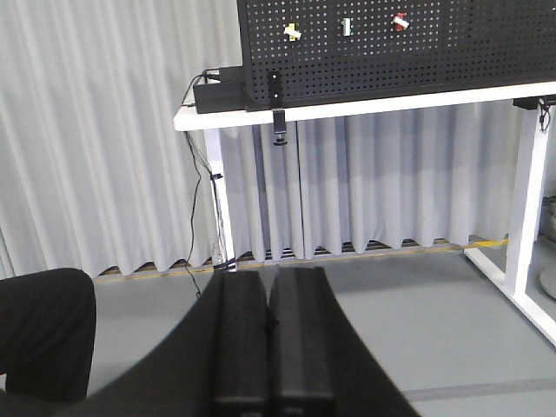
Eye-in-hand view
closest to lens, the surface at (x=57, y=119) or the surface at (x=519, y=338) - The surface at (x=519, y=338)
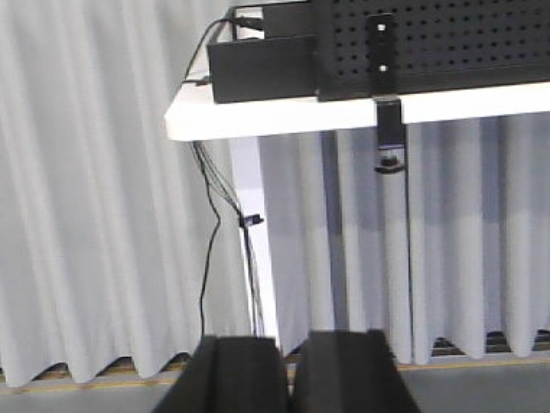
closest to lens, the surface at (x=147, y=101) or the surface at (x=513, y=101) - The surface at (x=513, y=101)
